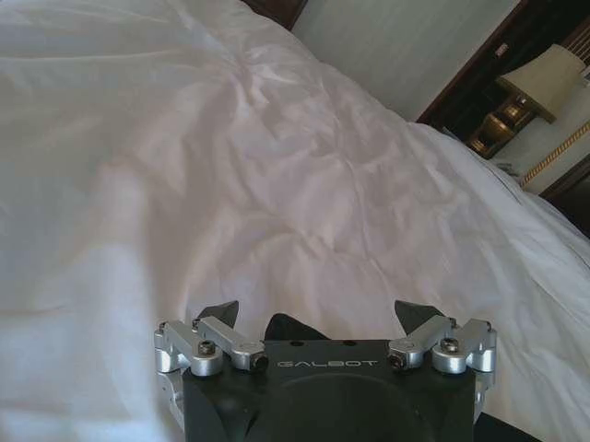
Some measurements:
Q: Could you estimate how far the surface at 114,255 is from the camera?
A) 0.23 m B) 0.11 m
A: A
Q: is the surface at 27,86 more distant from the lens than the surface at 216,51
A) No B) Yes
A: A
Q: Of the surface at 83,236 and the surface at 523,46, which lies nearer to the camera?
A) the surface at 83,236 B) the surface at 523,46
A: A
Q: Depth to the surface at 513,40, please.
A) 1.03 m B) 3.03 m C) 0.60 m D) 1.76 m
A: B
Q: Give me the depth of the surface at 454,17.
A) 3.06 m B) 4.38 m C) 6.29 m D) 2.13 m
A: A
